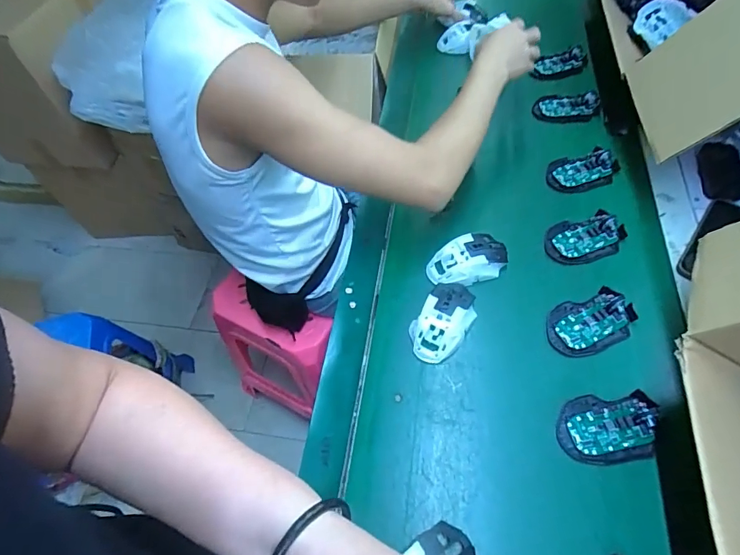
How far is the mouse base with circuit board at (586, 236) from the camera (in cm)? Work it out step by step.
Edge pixels: (545, 251), (624, 225)
Real size: about 12.0 cm
Size in the image = sqrt((624 - 545)^2 + (251 - 225)^2) = 83 px
Focal length: about 440 px
Distance from the camera = focal length * real size / size in the image = 440 * 12.0 / 83 = 63.6 cm
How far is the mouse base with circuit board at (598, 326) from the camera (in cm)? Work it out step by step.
Edge pixels: (547, 339), (632, 304)
Real size: about 11.8 cm
Size in the image = sqrt((632 - 547)^2 + (339 - 304)^2) = 92 px
Distance from the camera = focal length * real size / size in the image = 440 * 11.8 / 92 = 56.4 cm
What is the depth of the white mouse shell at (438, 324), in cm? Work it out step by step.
Edge pixels: (464, 286), (419, 359)
Real size: about 11.2 cm
Size in the image = sqrt((464 - 419)^2 + (359 - 286)^2) = 86 px
Distance from the camera = focal length * real size / size in the image = 440 * 11.2 / 86 = 57.3 cm
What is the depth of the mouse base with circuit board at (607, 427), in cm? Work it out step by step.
Edge pixels: (555, 427), (656, 427)
Real size: about 11.3 cm
Size in the image = 656 - 555 = 101 px
Distance from the camera = focal length * real size / size in the image = 440 * 11.3 / 101 = 49.2 cm
